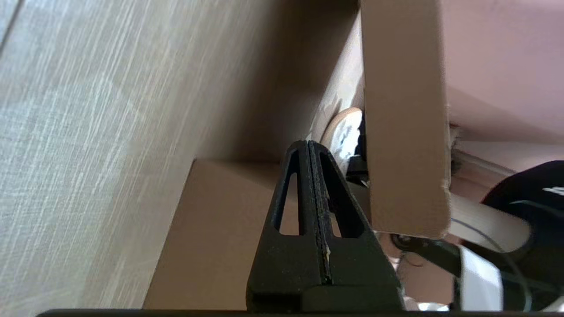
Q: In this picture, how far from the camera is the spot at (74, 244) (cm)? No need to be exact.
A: ~14 cm
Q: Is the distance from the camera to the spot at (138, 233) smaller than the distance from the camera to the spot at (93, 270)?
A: No
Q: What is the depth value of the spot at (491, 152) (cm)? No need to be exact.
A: ~119 cm
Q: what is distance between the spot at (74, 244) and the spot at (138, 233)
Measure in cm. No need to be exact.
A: ~4 cm
